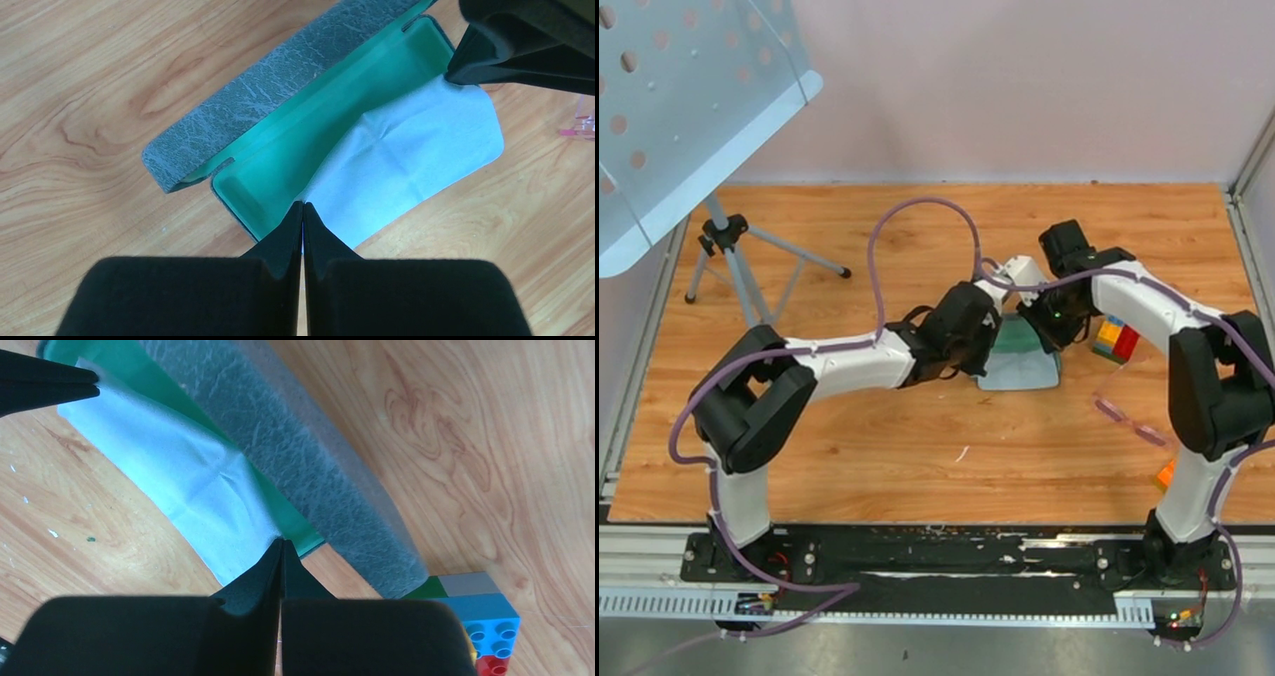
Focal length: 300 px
What's the camera depth reading for point (313, 99)? (Unit: meters) Number only.
0.182
What's the camera depth reading for the case at (281, 91)? (Unit: meters) Number only.
0.100
What's the camera depth reading for point (53, 136)? (Unit: meters) Number only.
0.168
What's the camera depth reading for the cloth at (413, 154)? (Unit: meters) Number only.
0.175
What's the camera depth reading for point (509, 255)? (Unit: meters) Number only.
0.210
What's the camera depth reading for point (256, 200)? (Unit: meters) Number only.
0.182
Distance of point (349, 193) from the lens? (Unit: meters) Number only.
0.175
